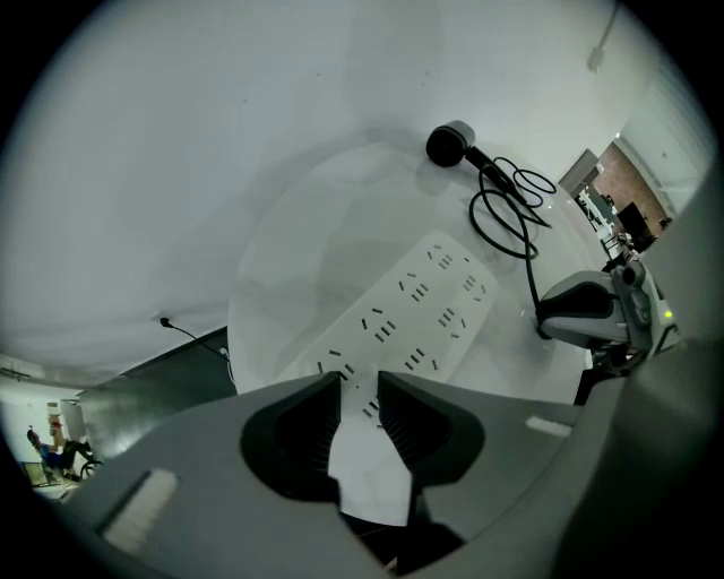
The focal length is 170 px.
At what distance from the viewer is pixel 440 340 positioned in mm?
116

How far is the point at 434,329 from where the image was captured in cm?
11.8

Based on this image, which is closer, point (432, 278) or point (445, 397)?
point (445, 397)

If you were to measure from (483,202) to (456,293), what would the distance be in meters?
0.178

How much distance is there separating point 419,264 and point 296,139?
0.294 m

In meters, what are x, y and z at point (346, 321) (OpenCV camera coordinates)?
(-0.010, 0.023, 0.116)

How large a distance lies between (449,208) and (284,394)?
9.58 inches

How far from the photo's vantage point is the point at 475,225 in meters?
0.181

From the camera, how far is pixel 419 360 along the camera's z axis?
112 millimetres

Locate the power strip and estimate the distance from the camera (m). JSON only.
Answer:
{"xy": [419, 311], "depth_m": 0.120}

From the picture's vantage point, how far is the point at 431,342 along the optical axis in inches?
4.55

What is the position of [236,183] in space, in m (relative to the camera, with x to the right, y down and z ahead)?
(-0.218, -0.185, 0.233)

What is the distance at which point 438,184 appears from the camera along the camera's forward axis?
0.679ft

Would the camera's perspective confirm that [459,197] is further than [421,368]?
Yes

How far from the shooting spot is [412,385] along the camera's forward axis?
0.259ft

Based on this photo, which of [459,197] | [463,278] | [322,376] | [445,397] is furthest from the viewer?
[459,197]

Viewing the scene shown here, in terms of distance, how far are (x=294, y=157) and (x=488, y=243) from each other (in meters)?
0.322

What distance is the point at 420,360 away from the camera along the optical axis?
0.112m
